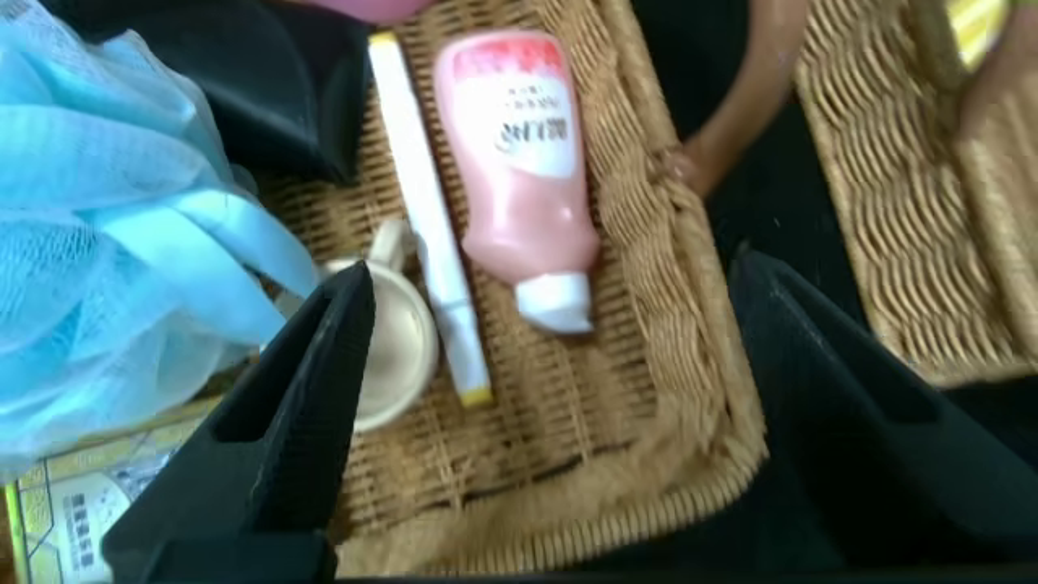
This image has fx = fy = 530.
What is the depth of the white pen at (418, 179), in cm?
21.9
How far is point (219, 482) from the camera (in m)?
0.07
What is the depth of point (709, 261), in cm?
16.2
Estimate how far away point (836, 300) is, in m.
0.23
